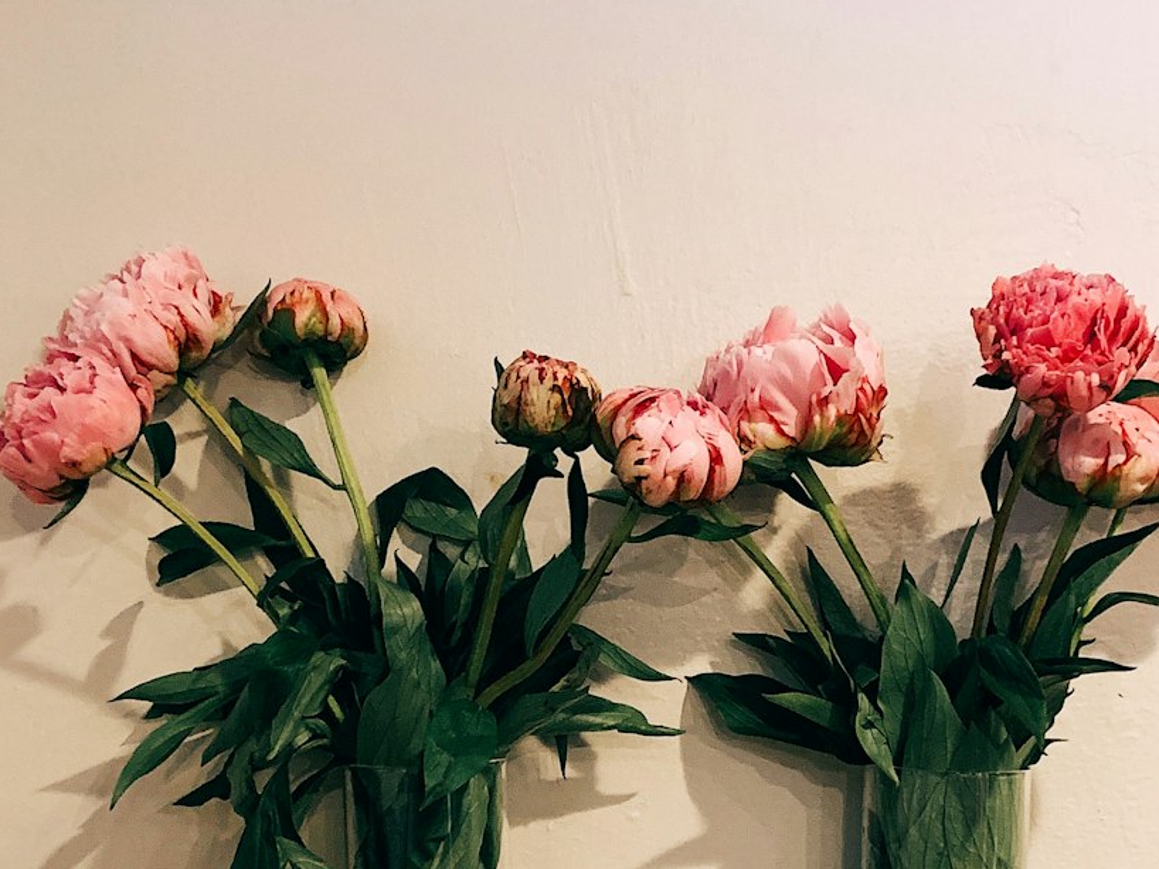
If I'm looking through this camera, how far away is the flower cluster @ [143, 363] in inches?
about 37.5 inches
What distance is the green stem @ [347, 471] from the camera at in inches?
about 38.9 inches
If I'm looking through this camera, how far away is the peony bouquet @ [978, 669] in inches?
about 37.2 inches
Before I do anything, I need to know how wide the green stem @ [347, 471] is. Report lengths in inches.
about 0.4 inches
